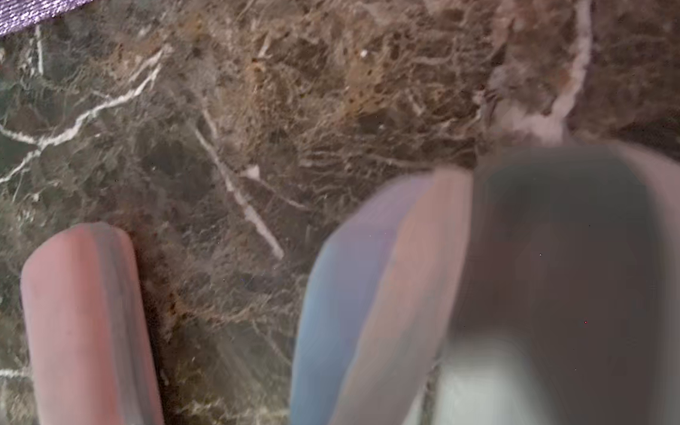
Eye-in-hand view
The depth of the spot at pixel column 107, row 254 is 20.9cm.
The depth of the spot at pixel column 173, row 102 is 21.9cm.
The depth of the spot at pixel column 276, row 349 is 18.7cm.
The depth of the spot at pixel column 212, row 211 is 20.6cm.
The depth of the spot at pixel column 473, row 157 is 14.8cm.
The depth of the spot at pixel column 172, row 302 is 22.1cm.
